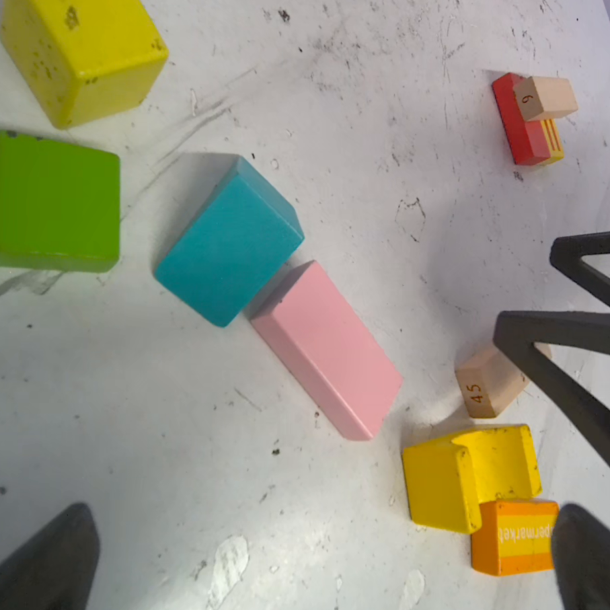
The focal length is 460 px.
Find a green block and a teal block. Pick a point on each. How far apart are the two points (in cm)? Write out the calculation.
Green block: at (56, 182), depth ≈ 12.0 cm
Teal block: at (244, 235), depth ≈ 14.6 cm
Difference in the image plane ≈ 4.6 cm
Depth difference = 14.6 − 12.0 = 2.6 cm
Total distance = √(difference in the image plane² + depth difference²) = √(4.6² + 2.6²) = 5.3 cm
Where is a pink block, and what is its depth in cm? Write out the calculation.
Location: (307, 322)
Opposite edges: (299, 381), (366, 327)
Size in pixels = √((366 − 299)² + (381 − 327)²) = 86 px
Real size ≈ 3.2 cm
Distance from the camera = focal length × real size / size in pixels = 460 × 3.2 / 86 = 17.1 cm
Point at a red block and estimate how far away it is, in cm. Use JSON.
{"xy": [531, 142], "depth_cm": 32.0}
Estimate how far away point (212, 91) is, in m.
0.175
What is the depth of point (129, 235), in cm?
14.3
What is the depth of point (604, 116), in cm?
50.2
